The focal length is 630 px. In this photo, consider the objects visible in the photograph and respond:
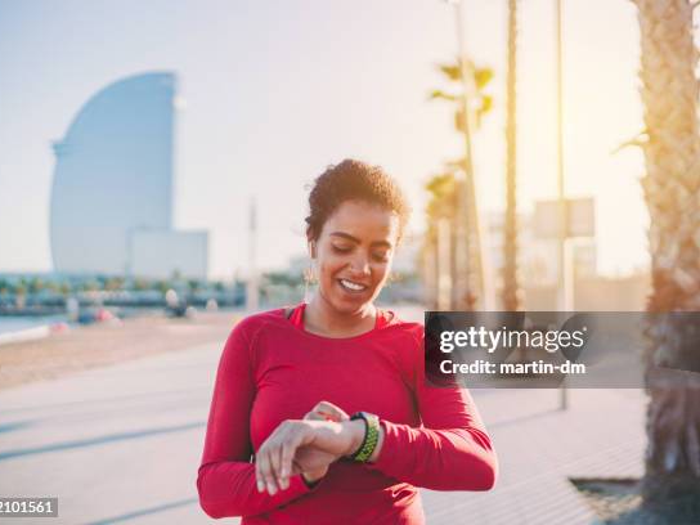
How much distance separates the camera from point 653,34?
423cm

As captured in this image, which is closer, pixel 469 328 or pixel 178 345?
pixel 469 328

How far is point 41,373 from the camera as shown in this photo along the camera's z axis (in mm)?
10853

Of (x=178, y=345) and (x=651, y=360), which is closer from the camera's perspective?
(x=651, y=360)

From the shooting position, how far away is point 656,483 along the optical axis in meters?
4.08

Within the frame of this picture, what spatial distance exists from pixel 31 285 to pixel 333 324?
78.6 meters

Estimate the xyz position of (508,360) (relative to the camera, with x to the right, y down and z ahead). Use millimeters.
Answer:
(556, 345, 2202)

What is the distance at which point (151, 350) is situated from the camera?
15405 mm

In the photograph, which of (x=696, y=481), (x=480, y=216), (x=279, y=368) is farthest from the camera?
(x=480, y=216)

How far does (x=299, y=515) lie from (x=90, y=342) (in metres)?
17.9

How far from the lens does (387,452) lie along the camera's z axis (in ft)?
4.12

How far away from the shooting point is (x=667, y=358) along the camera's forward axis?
403 cm

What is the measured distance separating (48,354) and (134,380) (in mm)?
5367

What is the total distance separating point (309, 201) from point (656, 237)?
3.32m

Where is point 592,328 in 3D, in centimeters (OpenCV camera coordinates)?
(106, 29, 274)

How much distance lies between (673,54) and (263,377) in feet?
12.9

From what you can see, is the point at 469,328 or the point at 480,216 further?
the point at 480,216

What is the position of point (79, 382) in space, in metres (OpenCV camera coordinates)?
(-4.17, 1.85, 9.74)

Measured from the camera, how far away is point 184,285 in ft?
262

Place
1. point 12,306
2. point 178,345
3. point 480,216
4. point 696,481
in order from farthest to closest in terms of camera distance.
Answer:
1. point 12,306
2. point 178,345
3. point 480,216
4. point 696,481

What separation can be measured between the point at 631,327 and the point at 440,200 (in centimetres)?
1558

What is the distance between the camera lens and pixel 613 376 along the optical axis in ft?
35.3

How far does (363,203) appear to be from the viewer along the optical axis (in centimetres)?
156
